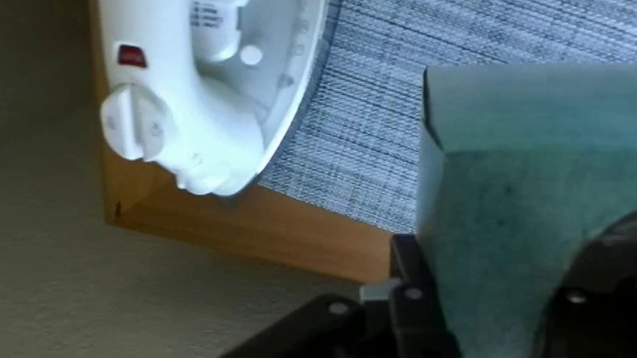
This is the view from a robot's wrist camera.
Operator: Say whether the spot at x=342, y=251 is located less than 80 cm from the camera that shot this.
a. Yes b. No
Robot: a. Yes
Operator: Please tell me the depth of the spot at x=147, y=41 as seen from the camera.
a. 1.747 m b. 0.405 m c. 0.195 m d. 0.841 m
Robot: c. 0.195 m
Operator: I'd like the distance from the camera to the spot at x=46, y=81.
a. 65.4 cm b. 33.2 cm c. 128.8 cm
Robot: a. 65.4 cm
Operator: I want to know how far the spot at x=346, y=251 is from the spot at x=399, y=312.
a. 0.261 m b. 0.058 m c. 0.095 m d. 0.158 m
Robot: a. 0.261 m
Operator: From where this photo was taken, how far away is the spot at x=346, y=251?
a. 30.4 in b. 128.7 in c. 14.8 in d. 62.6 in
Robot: c. 14.8 in
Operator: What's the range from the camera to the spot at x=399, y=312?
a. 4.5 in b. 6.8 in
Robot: a. 4.5 in
